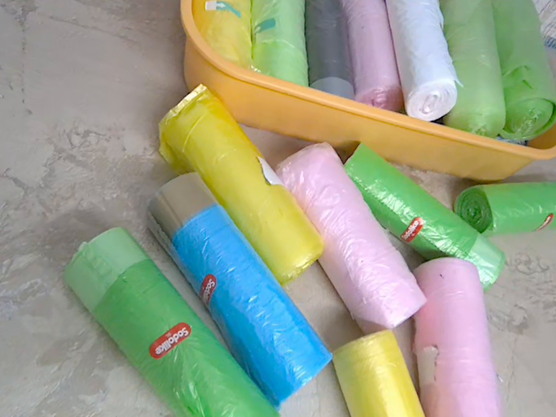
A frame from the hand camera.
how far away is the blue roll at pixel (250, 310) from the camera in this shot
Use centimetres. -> about 29cm
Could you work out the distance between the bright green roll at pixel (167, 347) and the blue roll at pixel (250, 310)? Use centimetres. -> about 5cm
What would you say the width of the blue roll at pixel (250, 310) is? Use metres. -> about 0.04m
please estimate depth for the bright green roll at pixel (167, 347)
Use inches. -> about 10in
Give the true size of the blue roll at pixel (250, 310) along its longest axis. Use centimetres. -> about 14cm
